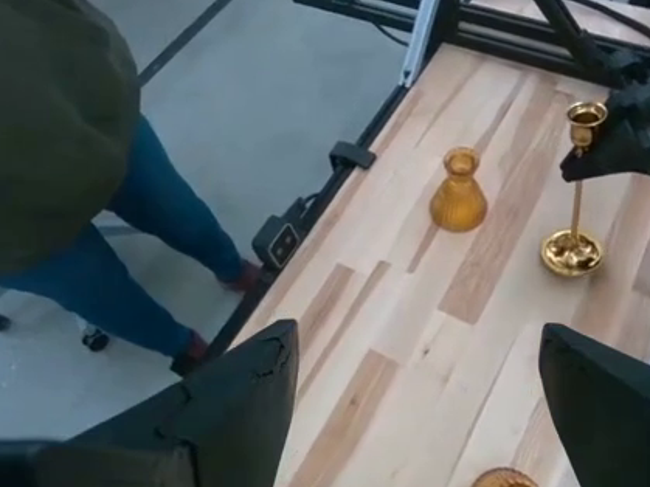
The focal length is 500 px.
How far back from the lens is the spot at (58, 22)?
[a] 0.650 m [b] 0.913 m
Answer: a
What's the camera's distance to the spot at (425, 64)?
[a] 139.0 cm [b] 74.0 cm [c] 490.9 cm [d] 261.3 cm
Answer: b
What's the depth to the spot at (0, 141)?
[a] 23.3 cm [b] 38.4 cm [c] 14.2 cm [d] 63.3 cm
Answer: d
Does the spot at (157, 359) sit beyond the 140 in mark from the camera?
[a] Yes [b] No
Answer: b
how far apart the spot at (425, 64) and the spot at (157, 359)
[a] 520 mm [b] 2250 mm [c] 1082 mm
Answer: c
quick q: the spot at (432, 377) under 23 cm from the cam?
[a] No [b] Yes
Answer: a
